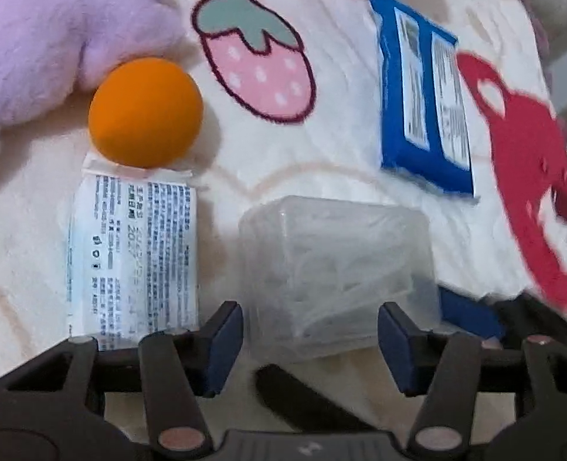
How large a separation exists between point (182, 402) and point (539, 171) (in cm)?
36.1

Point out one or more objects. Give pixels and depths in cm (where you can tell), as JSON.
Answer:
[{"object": "orange egg-shaped sponge", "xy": [146, 114], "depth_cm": 13.4}, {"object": "clear plastic box", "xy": [338, 270]}, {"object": "white packet", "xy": [135, 252], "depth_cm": 13.2}, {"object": "blue wipes pack", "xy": [423, 100], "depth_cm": 24.6}, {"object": "purple plush", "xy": [27, 46], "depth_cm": 11.4}]

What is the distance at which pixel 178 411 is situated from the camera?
2.79 inches

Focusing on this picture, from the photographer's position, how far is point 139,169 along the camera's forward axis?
0.459 feet

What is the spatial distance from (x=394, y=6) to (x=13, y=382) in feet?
0.898

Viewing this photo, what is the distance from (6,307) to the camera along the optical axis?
0.397 feet

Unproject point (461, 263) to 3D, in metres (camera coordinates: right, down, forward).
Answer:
(0.106, 0.020, 0.246)

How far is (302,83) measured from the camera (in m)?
0.214

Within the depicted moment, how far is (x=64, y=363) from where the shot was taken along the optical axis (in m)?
0.089

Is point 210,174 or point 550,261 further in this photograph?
point 550,261

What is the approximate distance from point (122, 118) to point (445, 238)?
0.190 m

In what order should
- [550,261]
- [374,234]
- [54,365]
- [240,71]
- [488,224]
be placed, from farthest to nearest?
[550,261] > [488,224] > [240,71] > [374,234] > [54,365]

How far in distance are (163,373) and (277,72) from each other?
0.165m

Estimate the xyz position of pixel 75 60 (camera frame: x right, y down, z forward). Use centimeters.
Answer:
(-7.3, -5.8, 13.2)

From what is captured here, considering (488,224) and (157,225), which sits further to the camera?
(488,224)

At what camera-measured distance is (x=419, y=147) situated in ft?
0.758

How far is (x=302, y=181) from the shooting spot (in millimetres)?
199

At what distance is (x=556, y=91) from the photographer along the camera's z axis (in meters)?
0.801
